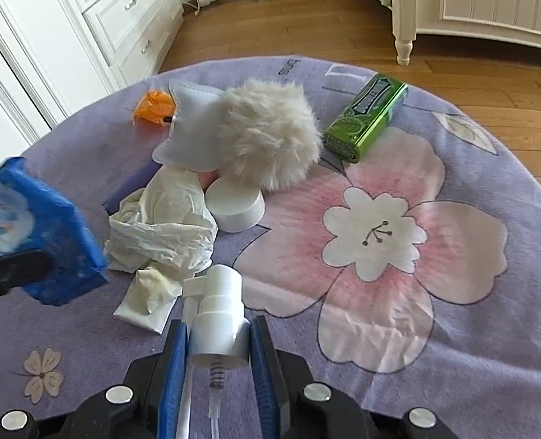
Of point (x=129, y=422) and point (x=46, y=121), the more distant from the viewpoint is point (x=46, y=121).
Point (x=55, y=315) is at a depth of 207 millimeters.
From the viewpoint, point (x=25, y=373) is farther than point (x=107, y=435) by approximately 125 millimeters.
